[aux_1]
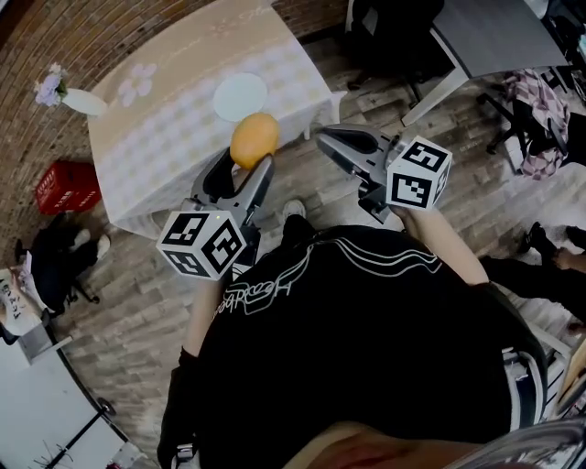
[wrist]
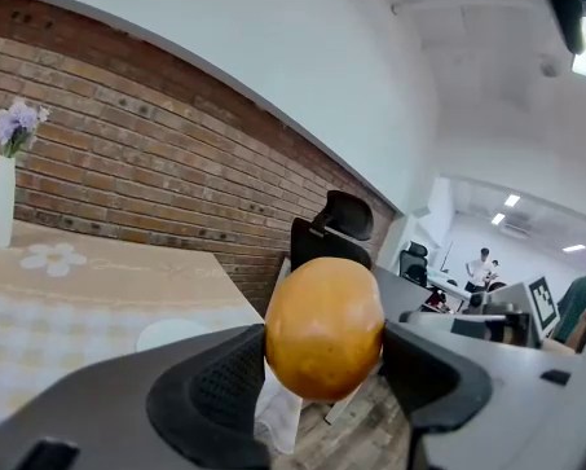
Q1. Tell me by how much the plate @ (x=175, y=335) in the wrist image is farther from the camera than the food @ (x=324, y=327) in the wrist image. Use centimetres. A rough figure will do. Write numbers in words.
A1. Twenty-seven centimetres

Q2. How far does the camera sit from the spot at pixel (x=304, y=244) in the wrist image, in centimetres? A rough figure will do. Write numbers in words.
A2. Ninety-seven centimetres

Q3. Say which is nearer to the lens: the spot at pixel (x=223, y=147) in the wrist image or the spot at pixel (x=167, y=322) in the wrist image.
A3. The spot at pixel (x=167, y=322) in the wrist image

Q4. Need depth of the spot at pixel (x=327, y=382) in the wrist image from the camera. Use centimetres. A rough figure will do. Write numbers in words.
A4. Eight centimetres

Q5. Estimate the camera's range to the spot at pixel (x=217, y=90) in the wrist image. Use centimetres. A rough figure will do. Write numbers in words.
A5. Seventy-two centimetres

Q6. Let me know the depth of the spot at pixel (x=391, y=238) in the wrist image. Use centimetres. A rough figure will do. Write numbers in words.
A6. Two hundred thirty-one centimetres

